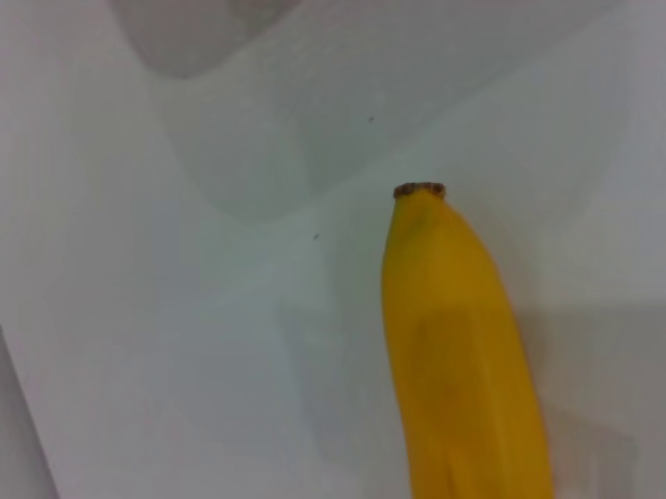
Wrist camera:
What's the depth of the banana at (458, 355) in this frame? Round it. 16 centimeters.
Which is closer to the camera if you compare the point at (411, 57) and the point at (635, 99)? The point at (635, 99).
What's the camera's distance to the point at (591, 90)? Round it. 18 centimeters.
